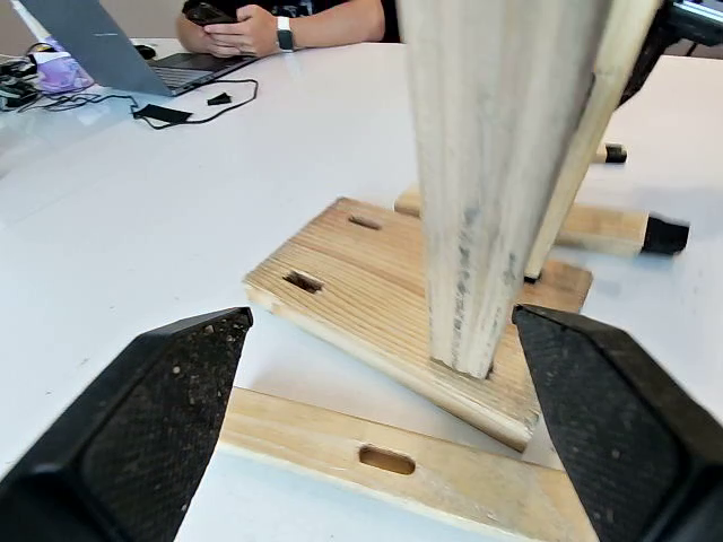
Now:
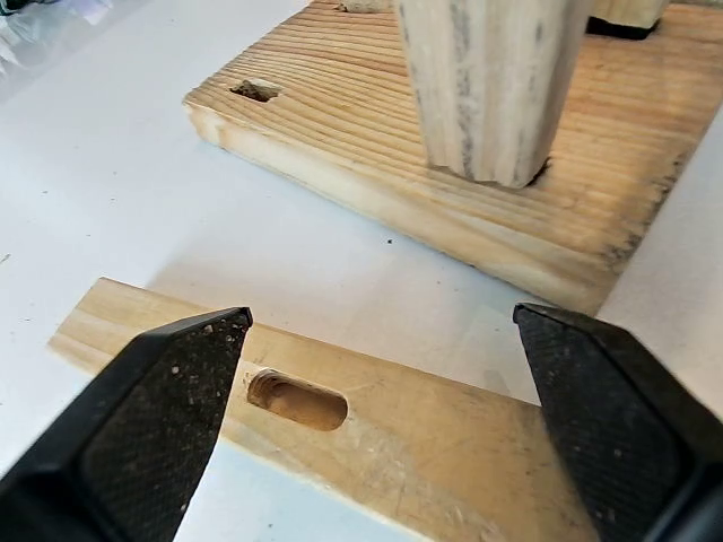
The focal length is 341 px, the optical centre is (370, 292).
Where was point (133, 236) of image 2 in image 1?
hidden
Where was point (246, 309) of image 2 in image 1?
on the gripper
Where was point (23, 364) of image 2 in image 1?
hidden
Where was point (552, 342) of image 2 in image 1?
on the gripper
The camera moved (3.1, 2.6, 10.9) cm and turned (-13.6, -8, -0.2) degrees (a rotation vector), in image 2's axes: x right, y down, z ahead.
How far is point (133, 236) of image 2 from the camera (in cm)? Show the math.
Match in image 1: hidden, so can't triangulate
Depth ~ 18.1 cm
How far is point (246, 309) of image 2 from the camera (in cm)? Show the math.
Match in image 1: it moves with the camera, so can't triangulate
Depth ~ 9.8 cm
